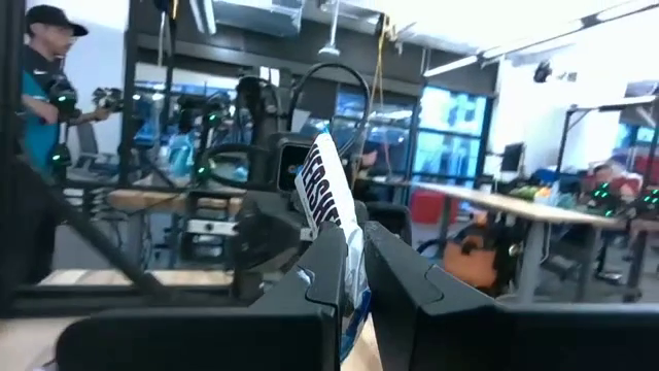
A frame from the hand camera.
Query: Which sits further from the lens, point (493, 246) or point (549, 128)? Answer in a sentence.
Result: Point (549, 128) is the more distant one.
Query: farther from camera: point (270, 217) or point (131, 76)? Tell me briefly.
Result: Point (131, 76), by depth.
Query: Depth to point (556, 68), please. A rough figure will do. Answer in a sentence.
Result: That's 4.7 meters.
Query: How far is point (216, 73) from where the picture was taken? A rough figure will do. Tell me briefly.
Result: About 4.0 meters.
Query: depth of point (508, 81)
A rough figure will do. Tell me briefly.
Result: About 4.9 meters from the camera.
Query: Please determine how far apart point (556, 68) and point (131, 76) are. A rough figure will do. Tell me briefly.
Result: Straight line: 5.3 meters.
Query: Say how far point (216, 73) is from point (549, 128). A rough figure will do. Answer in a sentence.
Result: The distance is about 4.3 meters.
